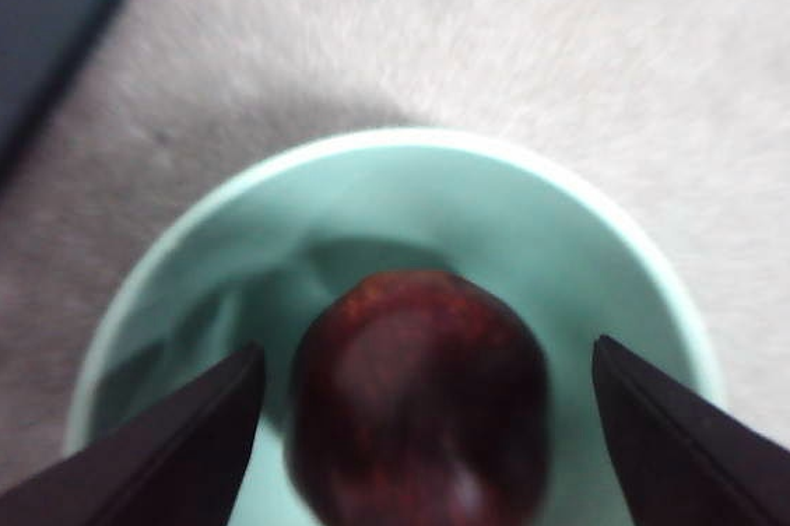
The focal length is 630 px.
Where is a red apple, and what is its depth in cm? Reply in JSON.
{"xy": [415, 438], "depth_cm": 10.7}
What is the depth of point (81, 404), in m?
0.111
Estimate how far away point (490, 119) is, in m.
0.186
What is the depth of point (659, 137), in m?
0.191
